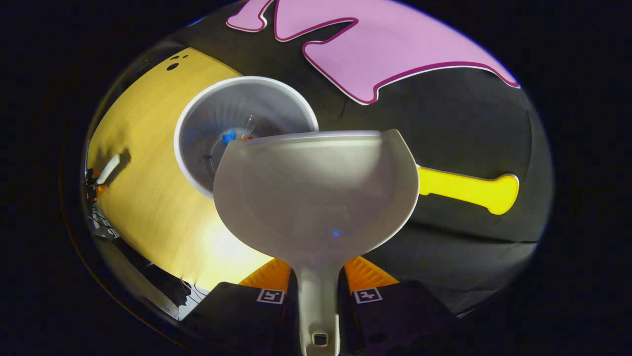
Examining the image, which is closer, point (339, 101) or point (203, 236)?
point (339, 101)

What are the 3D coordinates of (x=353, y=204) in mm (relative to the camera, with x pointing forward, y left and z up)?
(164, -39, -27)

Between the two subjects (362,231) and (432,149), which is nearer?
(362,231)

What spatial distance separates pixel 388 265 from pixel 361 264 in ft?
2.21

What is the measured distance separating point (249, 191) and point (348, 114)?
0.22 metres

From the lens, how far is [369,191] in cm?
16.4

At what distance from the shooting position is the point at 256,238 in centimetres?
13.1

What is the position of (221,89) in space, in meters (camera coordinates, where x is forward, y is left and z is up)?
(0.176, 0.153, 0.168)

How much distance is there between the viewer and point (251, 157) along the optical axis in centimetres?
18.1

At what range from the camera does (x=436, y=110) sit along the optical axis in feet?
0.45

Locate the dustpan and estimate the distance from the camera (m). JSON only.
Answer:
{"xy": [316, 198], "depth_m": 0.172}

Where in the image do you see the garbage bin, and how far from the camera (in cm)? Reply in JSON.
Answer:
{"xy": [237, 113], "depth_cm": 28.5}

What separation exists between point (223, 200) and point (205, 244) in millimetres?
369

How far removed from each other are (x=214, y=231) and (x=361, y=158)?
1.443 ft

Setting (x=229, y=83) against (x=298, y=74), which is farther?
(x=298, y=74)

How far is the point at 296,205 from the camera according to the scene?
170 mm

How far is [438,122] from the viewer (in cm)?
15.2

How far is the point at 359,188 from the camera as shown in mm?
167

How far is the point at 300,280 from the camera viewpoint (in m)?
0.09
